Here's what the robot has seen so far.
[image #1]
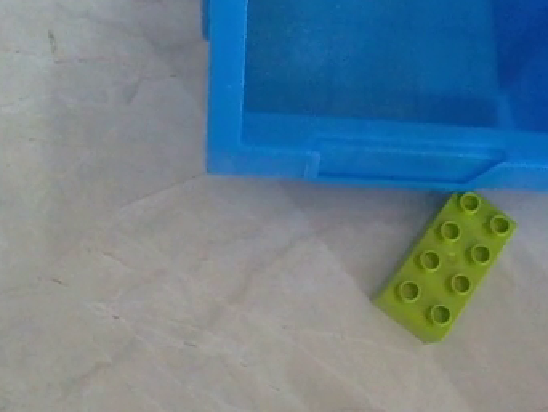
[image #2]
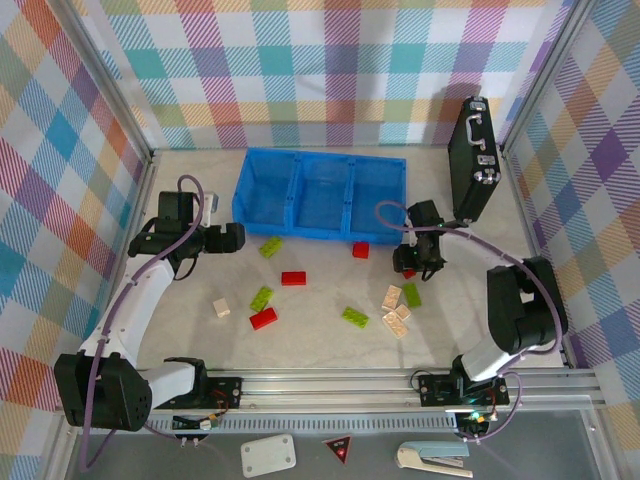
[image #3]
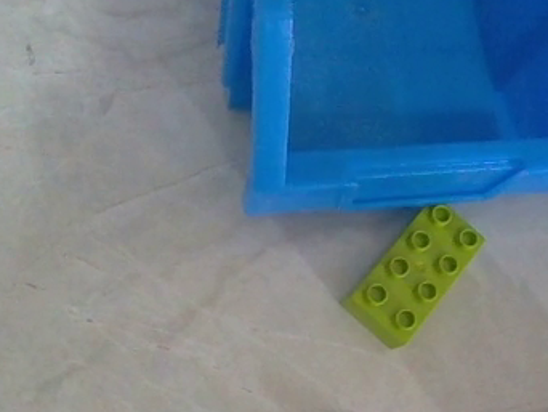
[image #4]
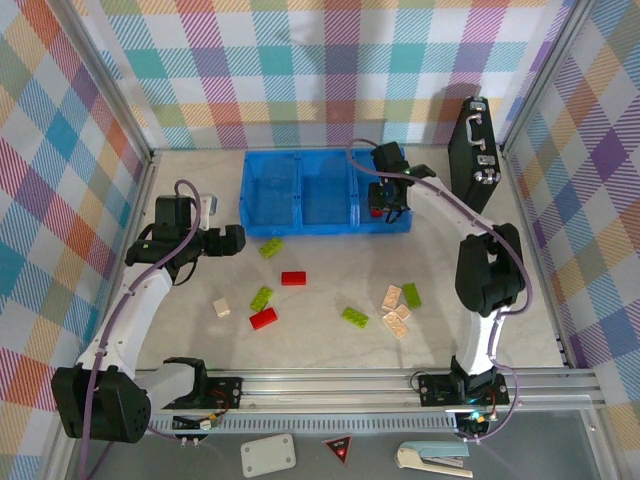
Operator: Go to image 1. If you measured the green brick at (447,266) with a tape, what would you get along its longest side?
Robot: Best guess, 6.6 cm.
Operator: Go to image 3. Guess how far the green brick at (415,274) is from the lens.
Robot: Estimated at 27.4 cm.
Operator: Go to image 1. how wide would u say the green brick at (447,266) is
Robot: 3.2 cm, roughly.
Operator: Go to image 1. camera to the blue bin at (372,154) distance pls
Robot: It's 23.3 cm away.
